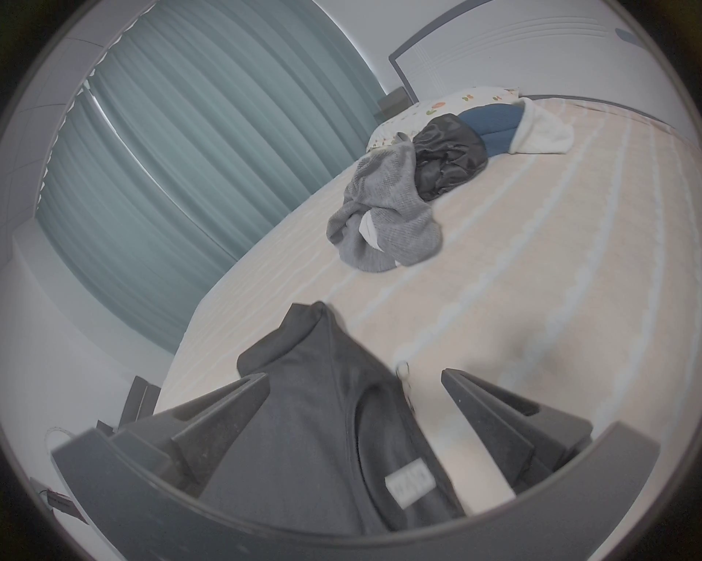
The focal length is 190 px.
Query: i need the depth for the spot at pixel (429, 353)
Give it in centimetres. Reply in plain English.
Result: It's about 15.4 cm away.
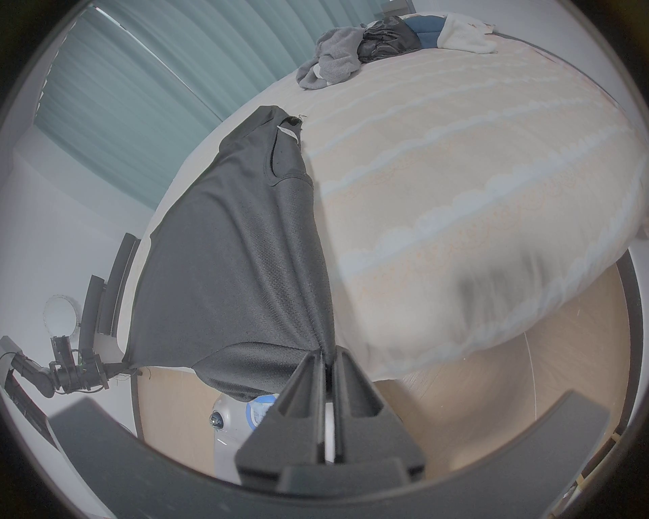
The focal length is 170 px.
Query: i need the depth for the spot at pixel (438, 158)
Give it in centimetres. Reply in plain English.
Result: It's about 11.0 cm away.
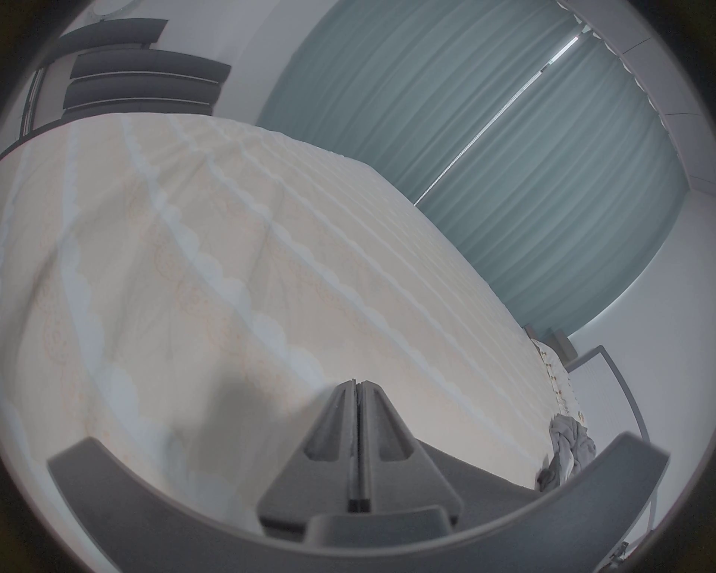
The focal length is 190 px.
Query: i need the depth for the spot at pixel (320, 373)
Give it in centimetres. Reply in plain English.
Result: It's about 10.9 cm away.
